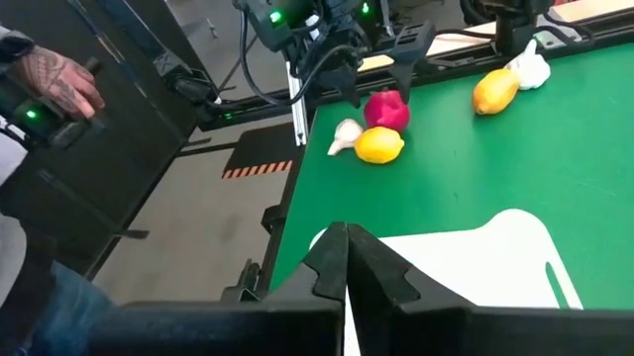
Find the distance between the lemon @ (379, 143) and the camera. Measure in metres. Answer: 0.444
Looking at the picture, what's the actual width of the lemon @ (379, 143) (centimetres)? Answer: 6.7
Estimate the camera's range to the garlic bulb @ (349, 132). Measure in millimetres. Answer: 491
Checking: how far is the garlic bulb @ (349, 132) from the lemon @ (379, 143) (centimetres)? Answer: 6.5
